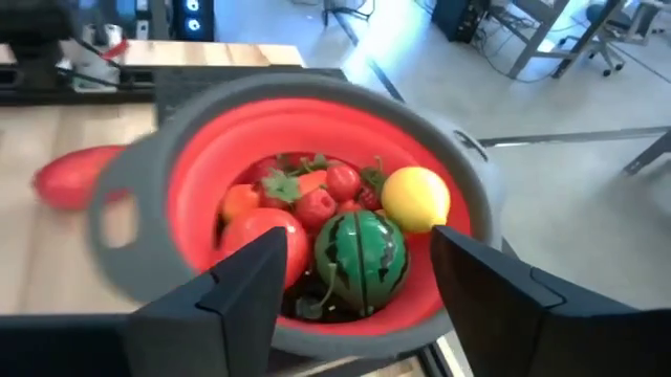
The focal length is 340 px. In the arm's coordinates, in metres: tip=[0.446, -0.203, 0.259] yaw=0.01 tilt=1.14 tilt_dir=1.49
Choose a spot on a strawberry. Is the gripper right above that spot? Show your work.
Strawberry: at (316, 204)
Where the gripper would land: (330, 325)
Gap right in the picture ≈ -0.008 m
Gap up in the picture ≈ 0.077 m
Picture right, in the arm's axes = (cos(yaw), sin(yaw)) = (cos(0.01), sin(0.01)) = (1.000, 0.010)
Picture up, in the arm's axes = (-sin(yaw), cos(yaw)) = (-0.010, 1.000)
Move = gap right × picture right + gap up × picture up = -0.008 × (1.000, 0.010) + 0.077 × (-0.010, 1.000) = (-0.009, 0.077) m
Goal = tip + move = (0.446, -0.203) + (-0.009, 0.077) = (0.437, -0.126) m
Distance to move = √((-0.009)² + 0.077²) = 0.078 m
Lined up (within 0.02 m)? 0.078 ≥ 0.02, so no
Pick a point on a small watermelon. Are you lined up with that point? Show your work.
Small watermelon: at (360, 244)
Where the gripper would land: (330, 325)
Gap right in the picture ≈ 0.016 m
Gap up in the picture ≈ 0.046 m
Picture right, in the arm's axes = (cos(yaw), sin(yaw)) = (cos(0.01), sin(0.01)) = (1.000, 0.010)
Picture up, in the arm's axes = (-sin(yaw), cos(yaw)) = (-0.010, 1.000)
Move = gap right × picture right + gap up × picture up = 0.016 × (1.000, 0.010) + 0.046 × (-0.010, 1.000) = (0.016, 0.046) m
Goal = tip + move = (0.446, -0.203) + (0.016, 0.046) = (0.462, -0.157) m
Distance to move = √(0.016² + 0.046²) = 0.049 m
Lined up (within 0.02 m)? 0.049 ≥ 0.02, so no
